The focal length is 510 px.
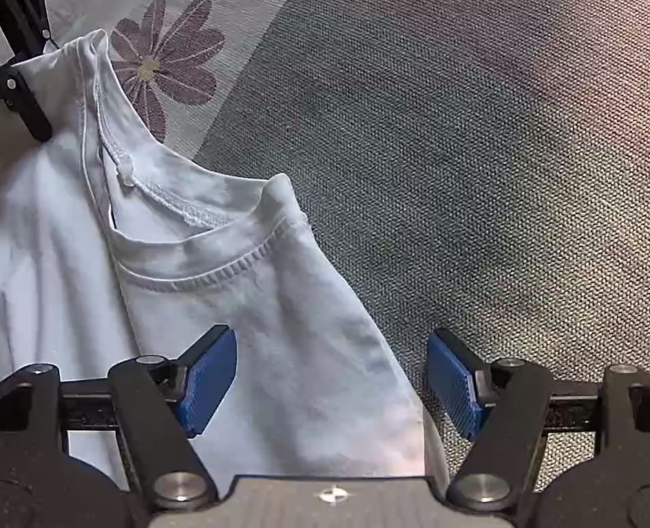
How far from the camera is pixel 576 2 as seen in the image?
0.482ft

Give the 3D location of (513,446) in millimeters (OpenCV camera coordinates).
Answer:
(27, 27, 68)

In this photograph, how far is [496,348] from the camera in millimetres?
153

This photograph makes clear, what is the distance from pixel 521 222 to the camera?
15.3 centimetres

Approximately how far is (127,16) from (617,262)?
0.298 meters

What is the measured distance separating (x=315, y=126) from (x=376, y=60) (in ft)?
0.115

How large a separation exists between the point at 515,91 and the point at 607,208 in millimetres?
50

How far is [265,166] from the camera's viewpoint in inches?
8.04

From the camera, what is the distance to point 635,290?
13.3 cm

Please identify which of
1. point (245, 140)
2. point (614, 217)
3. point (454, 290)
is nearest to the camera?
point (614, 217)

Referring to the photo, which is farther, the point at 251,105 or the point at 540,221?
the point at 251,105

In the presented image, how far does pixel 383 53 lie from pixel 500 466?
161 millimetres

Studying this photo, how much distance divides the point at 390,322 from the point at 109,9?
278mm

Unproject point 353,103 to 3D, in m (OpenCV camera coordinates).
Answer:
(0.011, -0.060, 0.188)

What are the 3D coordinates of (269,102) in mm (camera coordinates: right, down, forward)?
(-24, -67, 208)

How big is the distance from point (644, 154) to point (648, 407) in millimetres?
94

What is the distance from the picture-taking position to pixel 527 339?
0.488 feet

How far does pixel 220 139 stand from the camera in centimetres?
22.0

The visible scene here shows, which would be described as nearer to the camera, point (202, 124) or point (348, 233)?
point (348, 233)

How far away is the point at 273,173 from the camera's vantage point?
0.202 m

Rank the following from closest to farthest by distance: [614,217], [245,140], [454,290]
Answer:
1. [614,217]
2. [454,290]
3. [245,140]

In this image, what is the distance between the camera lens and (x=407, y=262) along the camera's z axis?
0.561 ft

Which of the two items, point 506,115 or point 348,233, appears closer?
point 506,115
